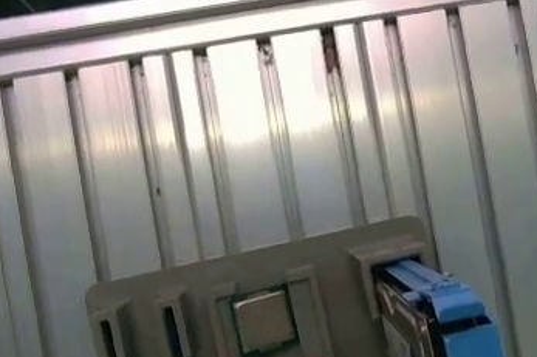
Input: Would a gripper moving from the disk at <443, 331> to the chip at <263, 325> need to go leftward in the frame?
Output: Yes
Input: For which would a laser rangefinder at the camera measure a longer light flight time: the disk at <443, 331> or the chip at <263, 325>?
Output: The chip
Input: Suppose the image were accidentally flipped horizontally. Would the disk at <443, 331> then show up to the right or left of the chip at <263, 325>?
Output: Left
